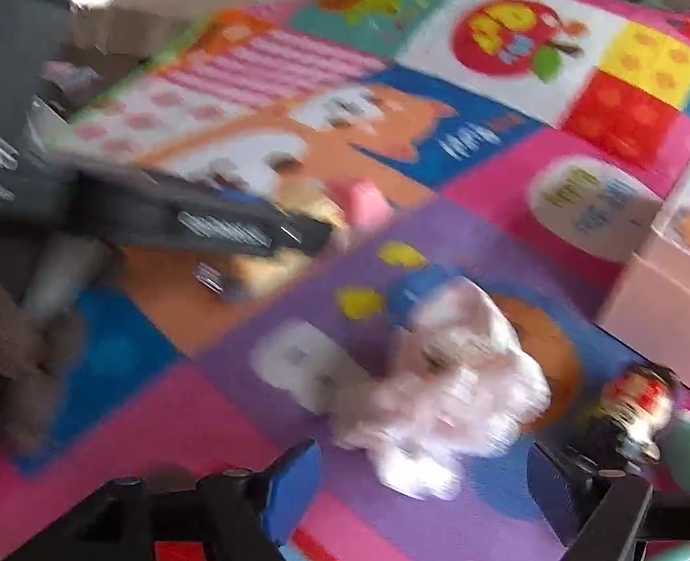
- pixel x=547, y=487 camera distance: 10 centimeters.
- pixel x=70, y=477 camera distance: 17 centimeters.
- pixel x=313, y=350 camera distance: 22 centimeters.
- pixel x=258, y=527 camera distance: 7 centimeters.
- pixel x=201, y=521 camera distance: 8 centimeters.
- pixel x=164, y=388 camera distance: 21 centimeters.
